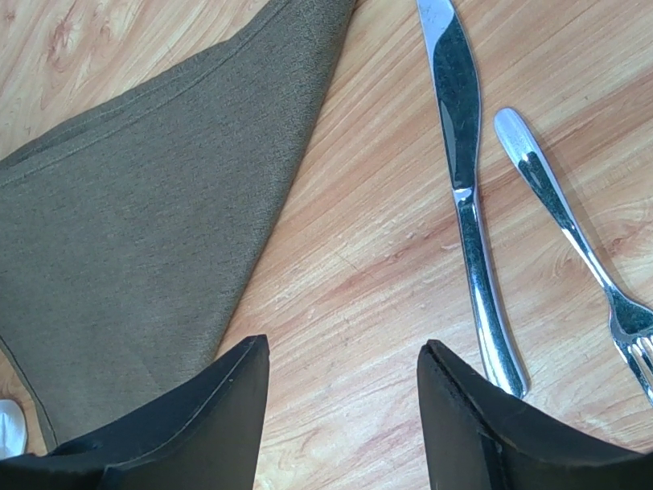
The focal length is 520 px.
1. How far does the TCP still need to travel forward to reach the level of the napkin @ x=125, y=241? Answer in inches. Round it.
The napkin @ x=125, y=241: 8 inches.
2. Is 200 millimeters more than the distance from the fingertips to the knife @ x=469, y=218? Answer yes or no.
yes
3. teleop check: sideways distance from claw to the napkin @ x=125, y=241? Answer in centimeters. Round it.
About 17 centimeters to the left.
